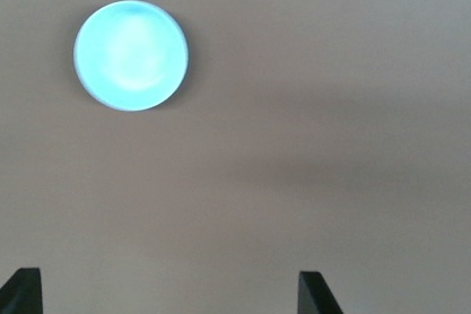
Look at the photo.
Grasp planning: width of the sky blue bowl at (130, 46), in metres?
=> around 0.127 m
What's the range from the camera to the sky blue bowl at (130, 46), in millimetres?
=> around 516 mm
